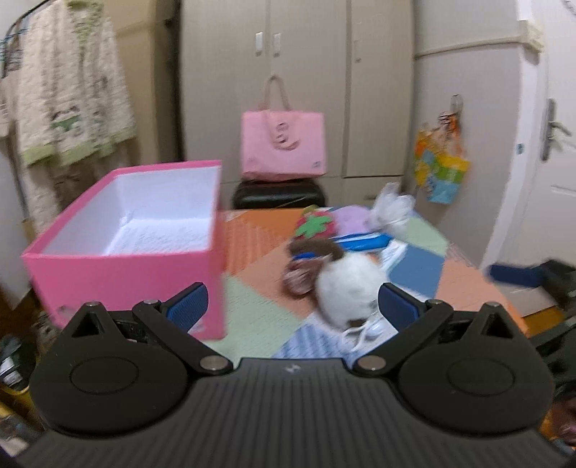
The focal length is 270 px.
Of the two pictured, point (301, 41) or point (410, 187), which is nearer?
point (301, 41)

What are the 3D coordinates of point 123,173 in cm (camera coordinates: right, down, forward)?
(-30.2, -8.8, 41.3)

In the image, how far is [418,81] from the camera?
1.090m

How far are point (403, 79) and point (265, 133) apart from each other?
0.729 meters

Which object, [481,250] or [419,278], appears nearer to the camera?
[419,278]

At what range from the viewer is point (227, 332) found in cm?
26.0

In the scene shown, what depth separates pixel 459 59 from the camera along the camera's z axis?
0.761 metres

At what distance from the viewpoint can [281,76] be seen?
0.991 m

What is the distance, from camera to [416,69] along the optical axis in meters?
1.091

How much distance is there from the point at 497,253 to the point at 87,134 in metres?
1.547

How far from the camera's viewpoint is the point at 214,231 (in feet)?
0.819

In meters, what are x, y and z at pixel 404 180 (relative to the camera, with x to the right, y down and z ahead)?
(0.604, -0.221, 1.322)

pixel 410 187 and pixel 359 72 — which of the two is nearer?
pixel 359 72

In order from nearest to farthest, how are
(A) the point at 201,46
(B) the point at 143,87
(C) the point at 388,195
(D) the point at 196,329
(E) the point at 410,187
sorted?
1. (D) the point at 196,329
2. (C) the point at 388,195
3. (A) the point at 201,46
4. (B) the point at 143,87
5. (E) the point at 410,187

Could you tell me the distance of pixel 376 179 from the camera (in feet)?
4.241

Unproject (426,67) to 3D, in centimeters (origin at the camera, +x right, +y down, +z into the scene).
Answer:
(64.9, -74.0, 100.4)

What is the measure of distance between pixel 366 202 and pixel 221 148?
0.759 m

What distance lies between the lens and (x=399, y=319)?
10.8 cm

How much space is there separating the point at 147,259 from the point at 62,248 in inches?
6.62

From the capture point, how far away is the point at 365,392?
50mm

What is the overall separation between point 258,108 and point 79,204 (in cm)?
88.5

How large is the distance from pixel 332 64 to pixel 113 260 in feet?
3.705

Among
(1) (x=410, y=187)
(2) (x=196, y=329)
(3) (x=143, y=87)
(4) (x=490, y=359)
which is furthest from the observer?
(1) (x=410, y=187)
